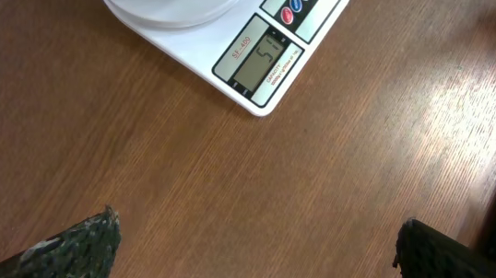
As seen by the hand camera, should the hand move up or down to line up on the display? up
Measure how far the scale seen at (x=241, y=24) sits above or below the gripper's centerline in the wrist view. 3.8 centimeters up
What's the left-right separation from the fingertips to the display? 0.4 centimeters right
left or right of the gripper, the scale? left
Tell me how much farther the gripper must advance to line up with the display. 19.7 centimeters
What's the remaining forward stroke to the scale? 20.6 centimeters
